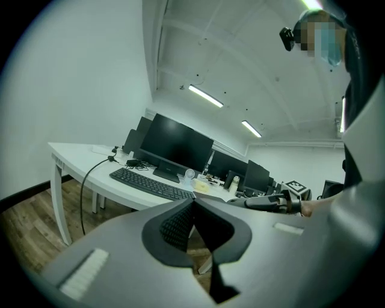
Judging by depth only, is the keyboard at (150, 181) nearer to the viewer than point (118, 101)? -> Yes.
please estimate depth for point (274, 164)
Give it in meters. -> 3.24 m.
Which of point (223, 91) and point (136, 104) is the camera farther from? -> Point (223, 91).
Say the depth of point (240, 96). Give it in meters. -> 2.61 m.
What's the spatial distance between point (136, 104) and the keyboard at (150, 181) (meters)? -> 2.62 m.
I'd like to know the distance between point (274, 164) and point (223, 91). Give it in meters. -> 3.73 m.
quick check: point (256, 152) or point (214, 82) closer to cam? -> Point (214, 82).
